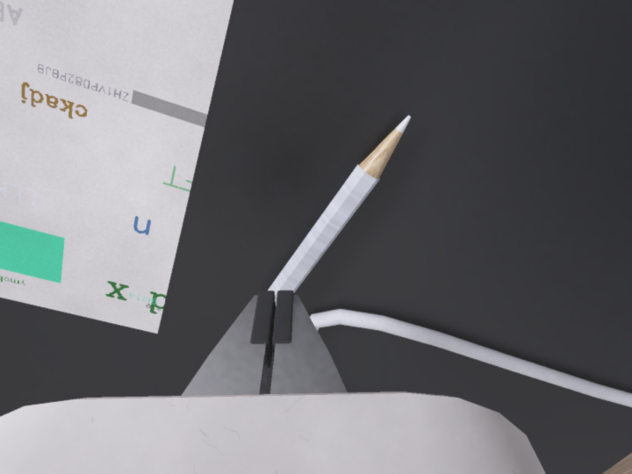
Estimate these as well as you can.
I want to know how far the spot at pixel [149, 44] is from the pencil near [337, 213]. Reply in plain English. The estimated distance from the pencil near [337, 213] to the spot at pixel [149, 44] is 7.7 cm.
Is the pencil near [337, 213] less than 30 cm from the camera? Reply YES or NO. YES
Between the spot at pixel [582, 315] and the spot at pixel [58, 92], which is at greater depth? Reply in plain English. Between the spot at pixel [582, 315] and the spot at pixel [58, 92], the more distant from the lens is the spot at pixel [582, 315].
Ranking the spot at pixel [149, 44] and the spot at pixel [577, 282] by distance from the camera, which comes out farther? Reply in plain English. Between the spot at pixel [149, 44] and the spot at pixel [577, 282], the one lying at greater depth is the spot at pixel [577, 282].
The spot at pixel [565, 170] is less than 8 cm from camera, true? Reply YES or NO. NO
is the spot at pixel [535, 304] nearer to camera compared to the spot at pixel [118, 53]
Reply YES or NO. NO
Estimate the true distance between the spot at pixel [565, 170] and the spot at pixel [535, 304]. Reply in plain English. In the real scene, the spot at pixel [565, 170] and the spot at pixel [535, 304] are separated by 5.8 cm, point to point.
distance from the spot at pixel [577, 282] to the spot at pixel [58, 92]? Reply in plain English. From the spot at pixel [577, 282] to the spot at pixel [58, 92] it is 20.0 cm.
